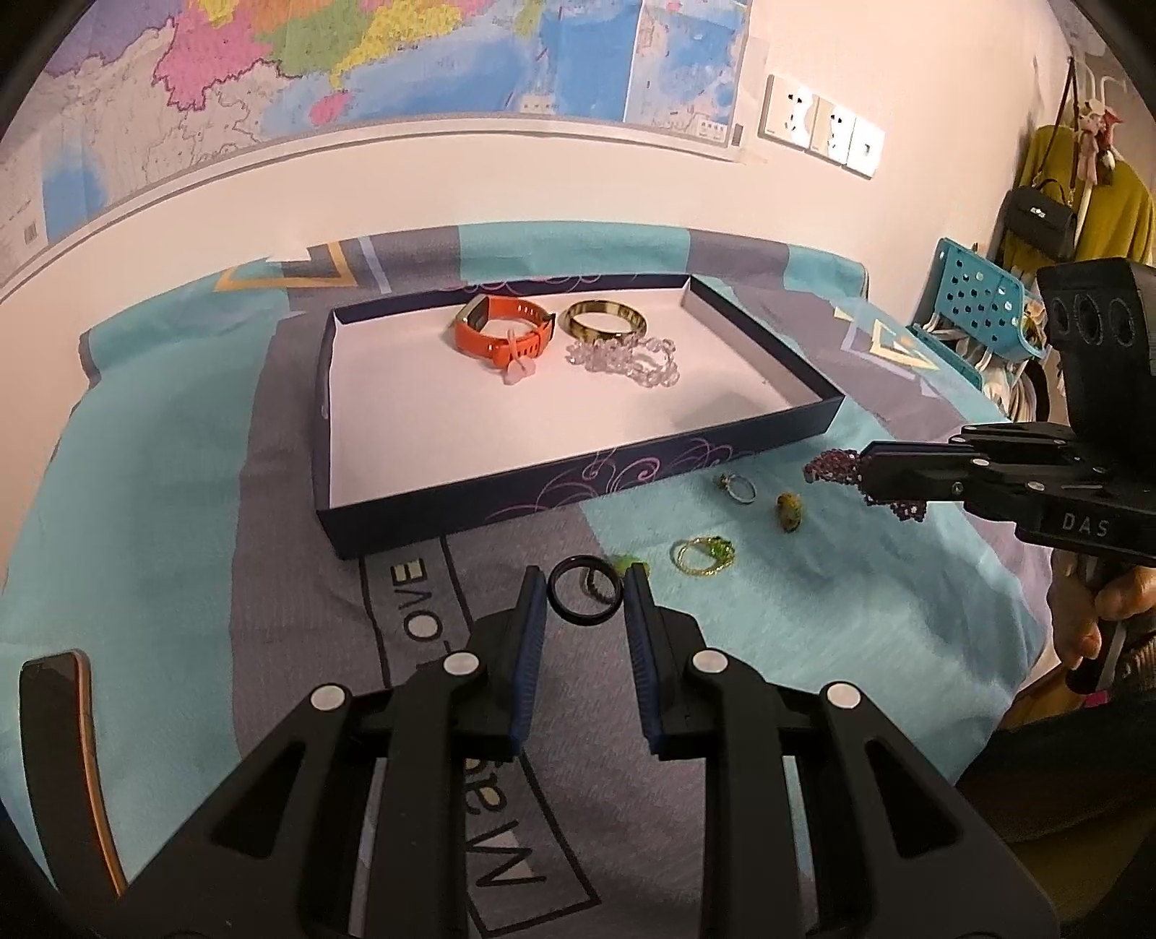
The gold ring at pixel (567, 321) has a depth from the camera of 31 centimeters.
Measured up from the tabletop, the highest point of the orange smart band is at 2 centimeters.
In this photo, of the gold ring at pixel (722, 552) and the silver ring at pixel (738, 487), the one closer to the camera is the gold ring.
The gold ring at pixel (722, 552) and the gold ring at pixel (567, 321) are 20 centimeters apart.
